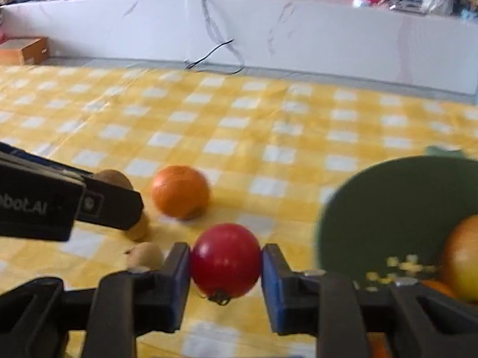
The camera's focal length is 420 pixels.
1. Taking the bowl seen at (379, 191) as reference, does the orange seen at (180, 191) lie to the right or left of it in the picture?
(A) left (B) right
A
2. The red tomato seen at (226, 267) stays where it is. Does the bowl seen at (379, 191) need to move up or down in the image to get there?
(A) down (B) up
A
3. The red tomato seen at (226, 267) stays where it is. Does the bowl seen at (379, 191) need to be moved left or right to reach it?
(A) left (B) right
A
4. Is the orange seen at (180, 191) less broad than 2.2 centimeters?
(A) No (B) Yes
A
